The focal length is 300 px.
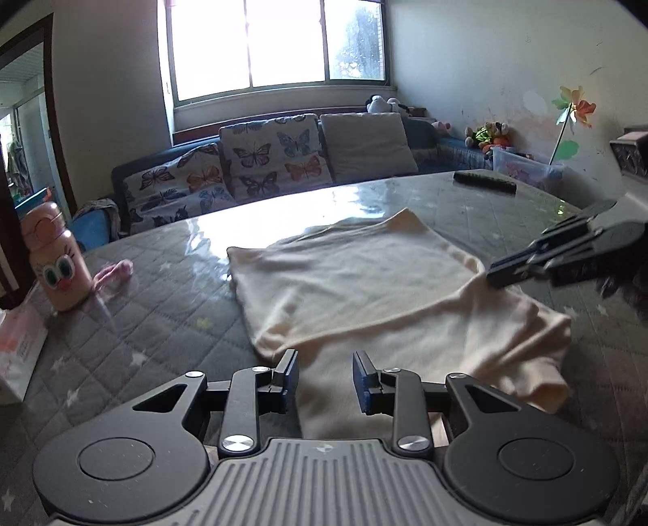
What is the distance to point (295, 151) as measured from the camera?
1674 mm

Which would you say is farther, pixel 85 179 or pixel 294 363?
pixel 85 179

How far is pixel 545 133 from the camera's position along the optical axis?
131.3 centimetres

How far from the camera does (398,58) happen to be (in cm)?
227.4

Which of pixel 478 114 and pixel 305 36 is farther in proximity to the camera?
pixel 305 36

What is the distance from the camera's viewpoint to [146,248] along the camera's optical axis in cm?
45.2

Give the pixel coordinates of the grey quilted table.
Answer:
[121, 344]

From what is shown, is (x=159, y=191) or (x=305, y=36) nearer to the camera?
(x=159, y=191)

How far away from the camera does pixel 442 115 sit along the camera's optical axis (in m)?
2.10

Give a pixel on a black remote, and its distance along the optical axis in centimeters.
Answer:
(484, 182), 63.5 centimeters

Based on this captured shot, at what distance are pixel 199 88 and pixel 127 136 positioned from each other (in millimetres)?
954

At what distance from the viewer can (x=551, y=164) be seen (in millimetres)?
1238

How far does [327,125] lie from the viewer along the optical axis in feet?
5.67

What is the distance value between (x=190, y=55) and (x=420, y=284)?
2.74 m

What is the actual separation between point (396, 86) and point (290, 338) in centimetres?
308.1

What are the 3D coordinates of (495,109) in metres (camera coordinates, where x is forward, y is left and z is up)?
(1.607, -1.173, 1.223)

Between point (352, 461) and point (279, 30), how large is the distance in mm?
3021

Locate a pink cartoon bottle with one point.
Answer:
[56,263]

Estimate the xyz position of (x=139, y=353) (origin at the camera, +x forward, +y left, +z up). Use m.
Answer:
(0.254, 0.187, -0.069)

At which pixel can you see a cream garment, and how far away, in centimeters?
(364,283), 33.0 centimeters

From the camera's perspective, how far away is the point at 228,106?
6.797 ft
